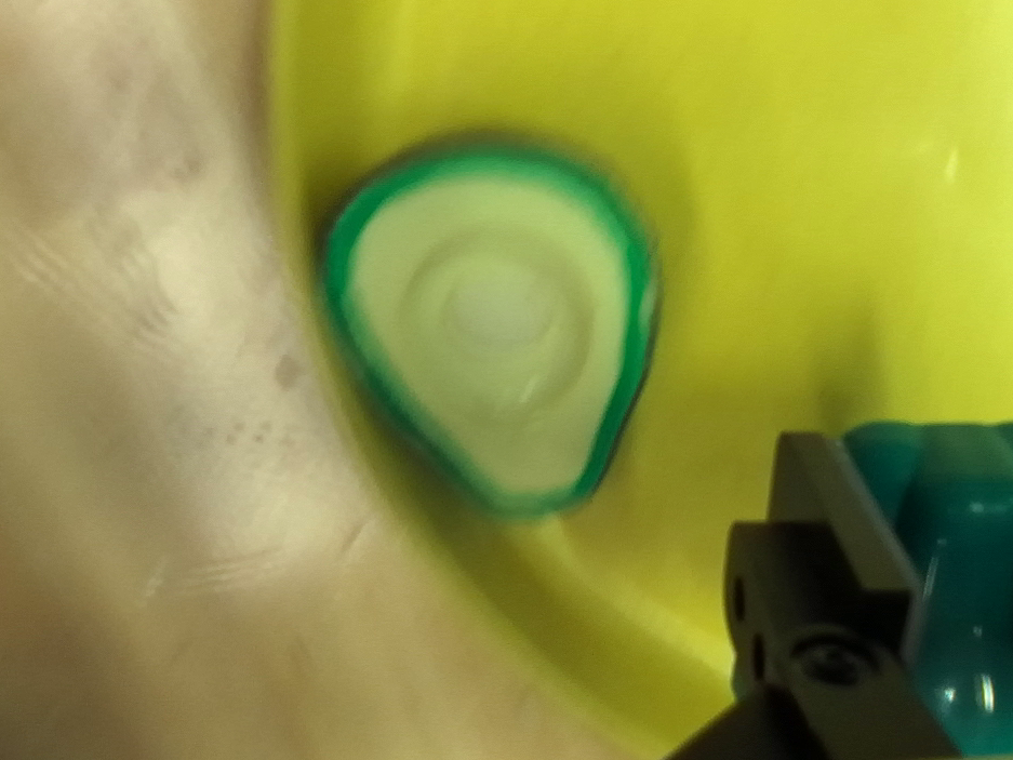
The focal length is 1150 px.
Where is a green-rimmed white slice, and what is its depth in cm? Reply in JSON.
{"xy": [488, 248], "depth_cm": 16.6}
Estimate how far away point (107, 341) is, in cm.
20.1
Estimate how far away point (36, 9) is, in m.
0.174
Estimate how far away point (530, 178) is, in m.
0.159
